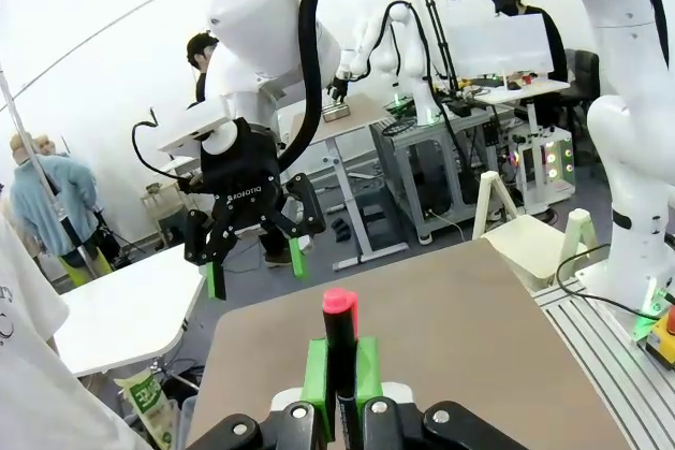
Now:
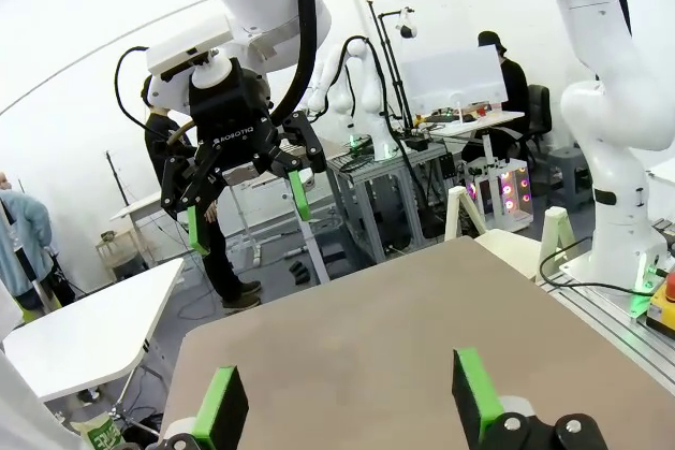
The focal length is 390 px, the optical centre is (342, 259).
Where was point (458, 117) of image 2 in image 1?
[503, 83]
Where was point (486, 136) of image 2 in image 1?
[531, 105]
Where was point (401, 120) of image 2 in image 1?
[447, 81]
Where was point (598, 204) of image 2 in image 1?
[614, 224]
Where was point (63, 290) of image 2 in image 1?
[108, 243]
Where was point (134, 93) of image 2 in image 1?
[177, 50]
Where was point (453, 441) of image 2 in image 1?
out of view
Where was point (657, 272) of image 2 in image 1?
[666, 296]
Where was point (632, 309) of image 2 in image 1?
[635, 331]
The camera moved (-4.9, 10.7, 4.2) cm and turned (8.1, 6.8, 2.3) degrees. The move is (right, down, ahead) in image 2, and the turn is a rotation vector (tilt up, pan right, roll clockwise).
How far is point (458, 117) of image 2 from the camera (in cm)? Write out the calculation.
Match in image 1: (503, 83)
Lens distortion: too large to triangulate
Estimated depth ≈ 237.2 cm
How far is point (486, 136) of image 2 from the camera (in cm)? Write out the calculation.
Match in image 1: (531, 105)
Lens distortion: too large to triangulate
Estimated depth ≈ 230.4 cm
